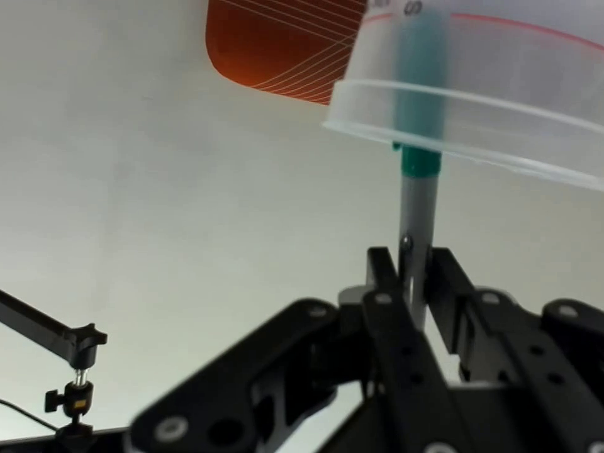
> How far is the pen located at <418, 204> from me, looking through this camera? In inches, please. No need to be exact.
Roughly 6 inches.
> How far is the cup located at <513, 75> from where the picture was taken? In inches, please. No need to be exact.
About 4 inches.
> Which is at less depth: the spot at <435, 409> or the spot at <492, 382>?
I'd say the spot at <435, 409>.
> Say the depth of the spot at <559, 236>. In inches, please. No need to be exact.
I'd say 41 inches.
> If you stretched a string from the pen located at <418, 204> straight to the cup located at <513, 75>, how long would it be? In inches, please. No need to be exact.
Estimated: 2 inches.
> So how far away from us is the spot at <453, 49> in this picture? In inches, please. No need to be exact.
4 inches or so.
